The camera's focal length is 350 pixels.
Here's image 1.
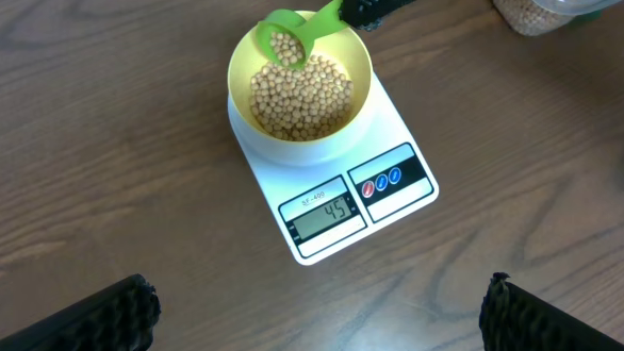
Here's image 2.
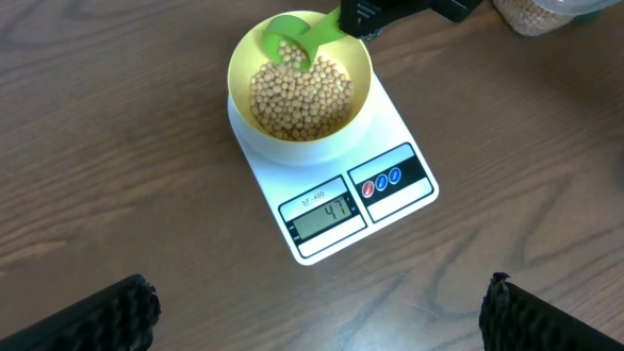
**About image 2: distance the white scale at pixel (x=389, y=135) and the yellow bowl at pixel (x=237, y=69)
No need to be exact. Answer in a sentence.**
The real-world distance between the white scale at pixel (x=389, y=135) and the yellow bowl at pixel (x=237, y=69) is approximately 15 cm.

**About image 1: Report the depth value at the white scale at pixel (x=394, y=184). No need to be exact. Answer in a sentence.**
The white scale at pixel (x=394, y=184) lies at roughly 33 cm from the camera.

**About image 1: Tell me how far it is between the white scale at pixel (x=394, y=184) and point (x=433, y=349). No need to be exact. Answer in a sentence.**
The distance separating the white scale at pixel (x=394, y=184) and point (x=433, y=349) is roughly 15 cm.

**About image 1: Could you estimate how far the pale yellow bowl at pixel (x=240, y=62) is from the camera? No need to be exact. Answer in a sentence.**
Seen from the camera, the pale yellow bowl at pixel (x=240, y=62) lies at a depth of 30 cm.

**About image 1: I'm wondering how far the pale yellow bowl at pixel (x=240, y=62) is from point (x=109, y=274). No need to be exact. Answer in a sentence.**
In the real scene, point (x=109, y=274) and the pale yellow bowl at pixel (x=240, y=62) are separated by 24 cm, point to point.

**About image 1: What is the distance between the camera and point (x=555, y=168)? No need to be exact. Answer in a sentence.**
The distance from the camera to point (x=555, y=168) is 34 cm.

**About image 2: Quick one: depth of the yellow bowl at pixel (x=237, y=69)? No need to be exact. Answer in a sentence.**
The camera sees the yellow bowl at pixel (x=237, y=69) at a depth of 30 cm.

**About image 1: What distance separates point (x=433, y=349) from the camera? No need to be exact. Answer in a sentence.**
Point (x=433, y=349) sits 31 cm from the camera.

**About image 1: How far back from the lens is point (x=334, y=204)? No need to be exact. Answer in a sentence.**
The distance from the camera to point (x=334, y=204) is 32 cm.

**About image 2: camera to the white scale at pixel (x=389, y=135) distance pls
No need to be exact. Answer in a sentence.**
The camera is separated from the white scale at pixel (x=389, y=135) by 33 cm.

